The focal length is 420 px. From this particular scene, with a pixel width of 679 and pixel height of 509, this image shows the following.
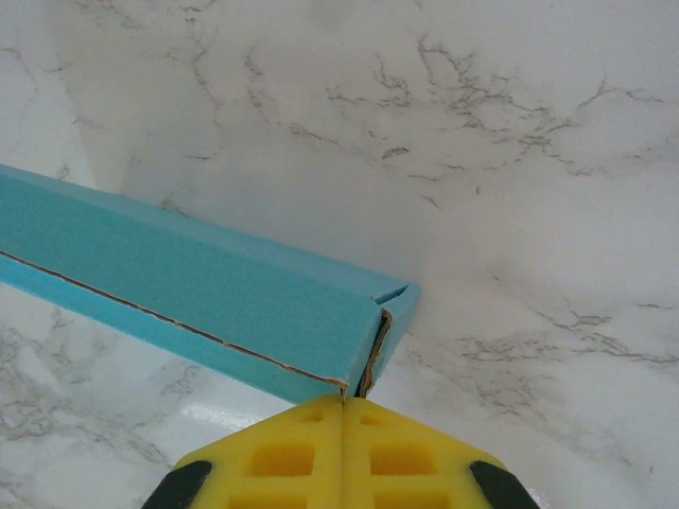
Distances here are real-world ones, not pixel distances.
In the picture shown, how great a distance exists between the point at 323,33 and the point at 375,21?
30 millimetres

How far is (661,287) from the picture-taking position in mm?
197

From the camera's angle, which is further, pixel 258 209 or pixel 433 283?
pixel 258 209

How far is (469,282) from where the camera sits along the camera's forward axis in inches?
8.59

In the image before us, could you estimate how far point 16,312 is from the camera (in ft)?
0.953

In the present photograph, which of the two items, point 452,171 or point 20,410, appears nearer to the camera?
point 452,171

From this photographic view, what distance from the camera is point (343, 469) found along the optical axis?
0.062m

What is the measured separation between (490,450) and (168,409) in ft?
0.630

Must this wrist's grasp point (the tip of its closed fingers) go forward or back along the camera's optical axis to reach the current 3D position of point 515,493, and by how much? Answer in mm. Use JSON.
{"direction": "back", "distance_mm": 38}

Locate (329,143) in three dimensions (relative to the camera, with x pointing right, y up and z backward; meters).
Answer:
(-0.006, 0.065, -0.236)

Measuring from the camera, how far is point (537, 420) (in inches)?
8.28

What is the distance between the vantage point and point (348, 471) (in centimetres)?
6.2

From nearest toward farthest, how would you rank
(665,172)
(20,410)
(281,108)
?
(665,172)
(281,108)
(20,410)

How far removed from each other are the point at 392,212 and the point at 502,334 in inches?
3.38

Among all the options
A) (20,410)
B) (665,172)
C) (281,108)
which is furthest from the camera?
(20,410)

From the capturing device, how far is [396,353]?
227mm

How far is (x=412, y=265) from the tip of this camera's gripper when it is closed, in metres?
0.141

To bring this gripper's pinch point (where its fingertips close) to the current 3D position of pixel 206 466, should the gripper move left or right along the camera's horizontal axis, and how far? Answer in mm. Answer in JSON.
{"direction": "left", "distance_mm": 21}

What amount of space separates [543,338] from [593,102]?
12.0 centimetres

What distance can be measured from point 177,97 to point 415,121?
0.488 feet

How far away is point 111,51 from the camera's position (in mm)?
272

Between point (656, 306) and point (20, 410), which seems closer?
point (656, 306)

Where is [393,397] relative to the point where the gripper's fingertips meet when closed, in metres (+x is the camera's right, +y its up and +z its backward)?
(0.029, -0.040, -0.135)

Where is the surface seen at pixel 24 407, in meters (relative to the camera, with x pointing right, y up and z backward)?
(-0.219, -0.105, -0.289)

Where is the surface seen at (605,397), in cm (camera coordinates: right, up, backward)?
(13.1, -6.8, -20.3)

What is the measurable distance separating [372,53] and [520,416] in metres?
0.209

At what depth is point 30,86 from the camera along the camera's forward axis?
0.288 m
